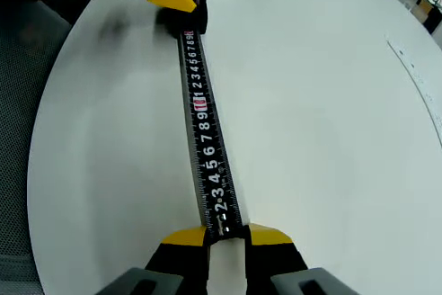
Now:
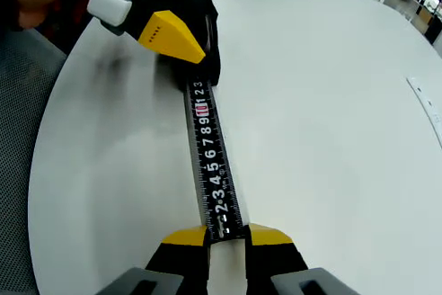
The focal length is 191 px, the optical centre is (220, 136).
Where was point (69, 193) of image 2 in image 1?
[72, 127]
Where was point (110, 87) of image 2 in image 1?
[115, 41]
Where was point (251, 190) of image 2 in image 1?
[235, 111]
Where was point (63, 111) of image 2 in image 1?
[71, 65]
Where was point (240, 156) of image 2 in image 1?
[226, 85]
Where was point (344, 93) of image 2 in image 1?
[324, 47]
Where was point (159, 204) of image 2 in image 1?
[153, 124]
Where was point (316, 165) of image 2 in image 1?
[295, 96]
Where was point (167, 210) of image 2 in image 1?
[160, 128]
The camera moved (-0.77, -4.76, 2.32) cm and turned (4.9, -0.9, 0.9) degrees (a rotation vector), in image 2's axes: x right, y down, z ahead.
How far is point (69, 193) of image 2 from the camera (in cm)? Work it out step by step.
Match in image 1: (72, 127)
Lens distortion: too large to triangulate
Depth by eye ≈ 13.2 cm
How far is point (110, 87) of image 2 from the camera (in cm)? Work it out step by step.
Match in image 1: (115, 41)
Lens distortion: too large to triangulate
Depth by eye ≈ 18.6 cm
